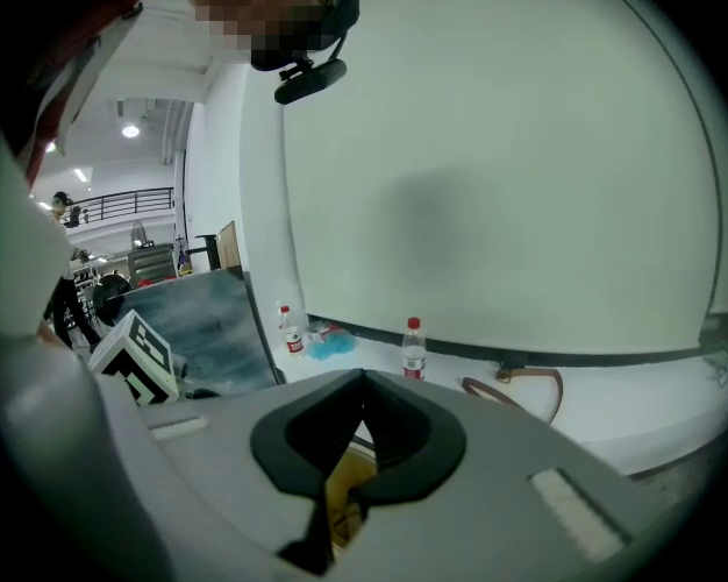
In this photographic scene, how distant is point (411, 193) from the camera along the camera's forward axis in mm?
434

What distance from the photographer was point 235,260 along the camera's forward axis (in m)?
0.70

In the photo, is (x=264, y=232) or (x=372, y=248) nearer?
(x=372, y=248)

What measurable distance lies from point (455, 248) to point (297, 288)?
70.9 cm

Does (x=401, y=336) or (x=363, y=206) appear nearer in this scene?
(x=363, y=206)

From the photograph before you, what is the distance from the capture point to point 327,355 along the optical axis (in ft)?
2.27

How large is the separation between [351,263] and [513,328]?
536 millimetres

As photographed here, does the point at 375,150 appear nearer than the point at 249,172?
Yes

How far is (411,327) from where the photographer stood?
16.89 inches

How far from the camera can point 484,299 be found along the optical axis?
1.330 feet

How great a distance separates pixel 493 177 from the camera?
1.019 ft

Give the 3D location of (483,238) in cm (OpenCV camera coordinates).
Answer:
(29.1, -12.8, 36.9)

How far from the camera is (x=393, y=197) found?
0.46 meters

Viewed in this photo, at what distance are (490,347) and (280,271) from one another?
84.7 centimetres

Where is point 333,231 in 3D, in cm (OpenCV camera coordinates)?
(-11.4, -22.1, 62.0)

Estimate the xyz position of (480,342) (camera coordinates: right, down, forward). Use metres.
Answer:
(0.330, 0.148, 0.434)

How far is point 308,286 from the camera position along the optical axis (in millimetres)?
789

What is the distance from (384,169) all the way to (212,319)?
78.0cm

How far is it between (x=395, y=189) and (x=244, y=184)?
612 mm

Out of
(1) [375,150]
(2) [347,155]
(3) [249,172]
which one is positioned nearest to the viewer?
(1) [375,150]

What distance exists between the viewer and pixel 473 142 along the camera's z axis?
0.996ft

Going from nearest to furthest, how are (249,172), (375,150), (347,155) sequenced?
(375,150) → (347,155) → (249,172)

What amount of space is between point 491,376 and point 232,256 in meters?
1.15
